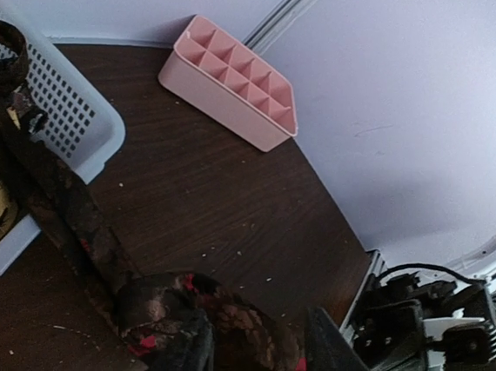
<question>What planar nudge makes the fingers point straight at the white lattice basket seen at (84,131) in centimetres?</question>
<answer>left: 19.7; up: 0.5</answer>
<question>How much approach distance remains between the fingertips and the white lattice basket seen at (84,131) in centimetres? Leave out the unit.</question>
<answer>21.5</answer>
